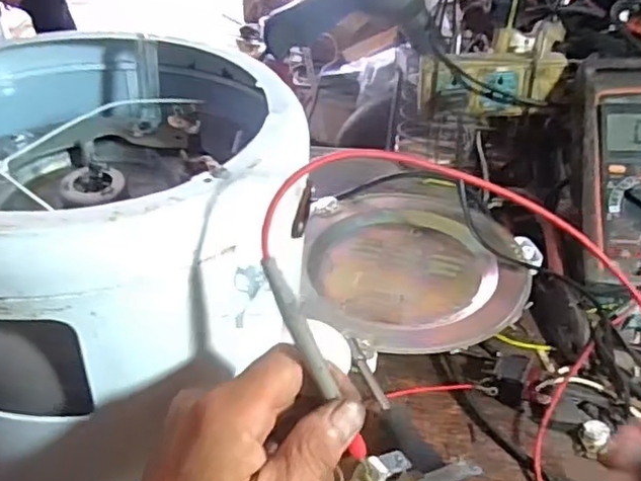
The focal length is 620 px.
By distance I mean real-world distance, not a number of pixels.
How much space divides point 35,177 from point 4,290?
18.3cm

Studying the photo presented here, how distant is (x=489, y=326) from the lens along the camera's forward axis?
0.485m

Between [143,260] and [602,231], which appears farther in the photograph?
[602,231]

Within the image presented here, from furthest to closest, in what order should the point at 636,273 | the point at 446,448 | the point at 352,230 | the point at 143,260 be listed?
1. the point at 352,230
2. the point at 636,273
3. the point at 446,448
4. the point at 143,260

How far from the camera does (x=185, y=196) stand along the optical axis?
0.280 meters

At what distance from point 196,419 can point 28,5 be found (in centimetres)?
264.2

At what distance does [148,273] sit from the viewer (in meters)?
0.276

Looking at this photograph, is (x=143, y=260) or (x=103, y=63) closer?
(x=143, y=260)

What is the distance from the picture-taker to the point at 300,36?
0.612m

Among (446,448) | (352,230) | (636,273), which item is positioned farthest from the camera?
(352,230)

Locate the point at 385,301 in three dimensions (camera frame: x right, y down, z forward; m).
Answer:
(0.054, 0.051, 0.525)

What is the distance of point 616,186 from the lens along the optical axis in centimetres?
55.1

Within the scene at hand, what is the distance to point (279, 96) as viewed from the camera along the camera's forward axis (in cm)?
36.2

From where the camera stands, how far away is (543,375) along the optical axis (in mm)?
463

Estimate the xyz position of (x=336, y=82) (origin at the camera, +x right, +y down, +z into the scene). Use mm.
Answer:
(52, -535, 2143)

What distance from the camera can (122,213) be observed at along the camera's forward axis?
265 mm

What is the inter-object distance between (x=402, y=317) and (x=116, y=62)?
0.298 metres

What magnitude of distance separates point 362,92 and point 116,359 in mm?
1778

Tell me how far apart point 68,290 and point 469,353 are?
32.7 cm

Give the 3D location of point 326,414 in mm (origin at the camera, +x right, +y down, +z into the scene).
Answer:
(2, 77, 275)

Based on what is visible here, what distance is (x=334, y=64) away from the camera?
7.019 ft

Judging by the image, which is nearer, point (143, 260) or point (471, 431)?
point (143, 260)

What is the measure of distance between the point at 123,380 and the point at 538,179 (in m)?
0.523
